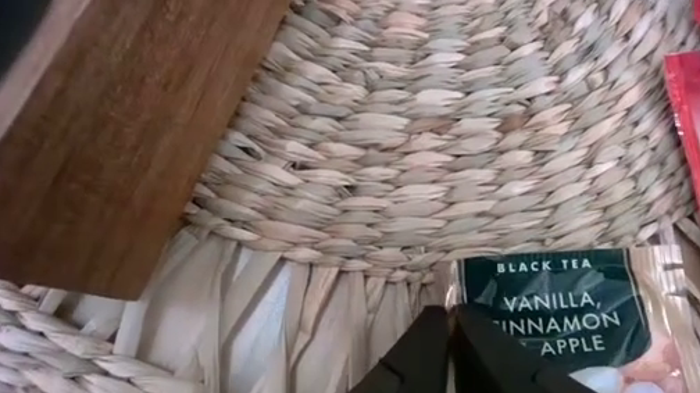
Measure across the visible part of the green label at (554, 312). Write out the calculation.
Actual size ~ 3.6 cm
Edges: (490, 316), (642, 307)
Size in pixels = sqrt((642 - 490)**2 + (316 - 307)**2) = 152 px
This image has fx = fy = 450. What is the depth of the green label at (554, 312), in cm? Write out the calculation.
Distance = focal length * actual size / size in pixels = 450 * 3.6 / 152 = 10.7 cm
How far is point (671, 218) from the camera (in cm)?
11.3
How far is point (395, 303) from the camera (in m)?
0.105
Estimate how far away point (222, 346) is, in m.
0.099
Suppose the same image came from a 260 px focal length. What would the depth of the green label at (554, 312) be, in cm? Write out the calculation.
Distance = focal length * actual size / size in pixels = 260 * 3.6 / 152 = 6.2 cm
